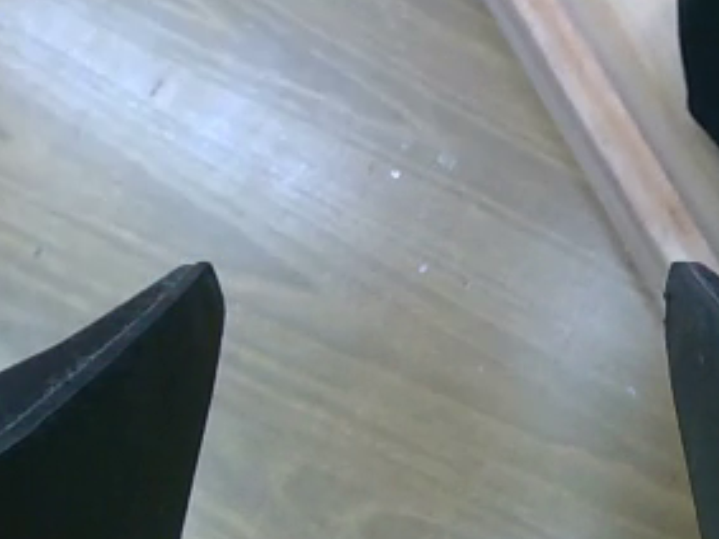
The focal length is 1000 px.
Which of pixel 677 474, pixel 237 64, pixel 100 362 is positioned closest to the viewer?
pixel 100 362

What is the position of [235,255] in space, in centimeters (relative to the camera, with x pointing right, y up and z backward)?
(-4.7, 0.6, -39.3)

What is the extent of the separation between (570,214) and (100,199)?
0.182 meters

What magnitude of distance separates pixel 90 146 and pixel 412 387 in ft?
0.515

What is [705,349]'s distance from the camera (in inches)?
4.66

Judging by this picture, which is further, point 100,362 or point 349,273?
point 349,273

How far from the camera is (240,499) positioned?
389 millimetres

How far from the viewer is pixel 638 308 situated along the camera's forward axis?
1.230 feet

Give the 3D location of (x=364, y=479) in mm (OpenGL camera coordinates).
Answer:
(3, -77, -384)

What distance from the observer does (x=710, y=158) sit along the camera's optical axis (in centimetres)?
36.8

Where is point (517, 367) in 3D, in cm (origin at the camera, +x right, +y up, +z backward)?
(6.0, -3.7, -37.9)

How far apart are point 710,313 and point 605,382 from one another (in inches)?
10.45

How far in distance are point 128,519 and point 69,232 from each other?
0.300 m

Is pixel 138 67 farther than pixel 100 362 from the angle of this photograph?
Yes

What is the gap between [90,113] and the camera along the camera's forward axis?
40.3cm

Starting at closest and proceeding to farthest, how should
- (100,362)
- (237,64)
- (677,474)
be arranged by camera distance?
(100,362)
(677,474)
(237,64)

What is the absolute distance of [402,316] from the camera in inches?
15.16

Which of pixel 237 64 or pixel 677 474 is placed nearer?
pixel 677 474

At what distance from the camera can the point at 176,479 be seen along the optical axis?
13.6 cm

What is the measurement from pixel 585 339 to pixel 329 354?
0.097 m

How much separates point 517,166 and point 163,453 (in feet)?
0.898

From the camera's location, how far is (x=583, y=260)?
1.240 ft

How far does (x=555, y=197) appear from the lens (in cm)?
38.0
